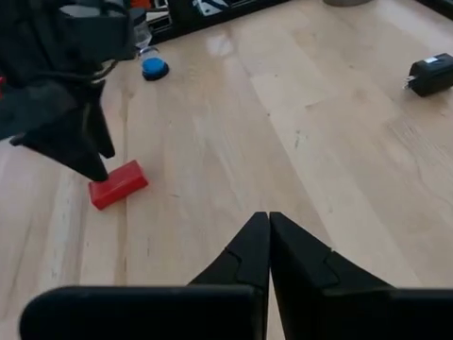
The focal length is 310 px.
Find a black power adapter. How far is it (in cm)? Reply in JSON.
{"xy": [434, 74], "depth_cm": 32.7}
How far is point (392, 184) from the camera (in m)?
0.286
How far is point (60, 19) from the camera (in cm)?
23.1
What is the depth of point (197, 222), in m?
0.304
